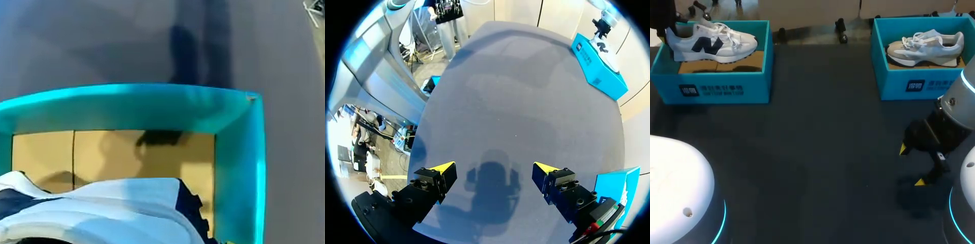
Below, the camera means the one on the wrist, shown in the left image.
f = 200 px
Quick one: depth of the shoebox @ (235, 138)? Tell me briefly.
Estimated at 18.8cm.
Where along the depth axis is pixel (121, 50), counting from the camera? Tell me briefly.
Estimated at 31.8cm.
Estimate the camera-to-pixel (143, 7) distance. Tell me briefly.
34.1cm from the camera.
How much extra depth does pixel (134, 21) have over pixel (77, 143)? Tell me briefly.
About 5.2cm further away.
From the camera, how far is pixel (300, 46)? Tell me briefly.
Roughly 32.2cm.
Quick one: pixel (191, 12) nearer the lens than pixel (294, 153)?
No.
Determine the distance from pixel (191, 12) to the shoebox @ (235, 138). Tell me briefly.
The distance is about 27.3cm.
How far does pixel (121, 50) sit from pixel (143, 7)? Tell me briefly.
11.0cm or so.
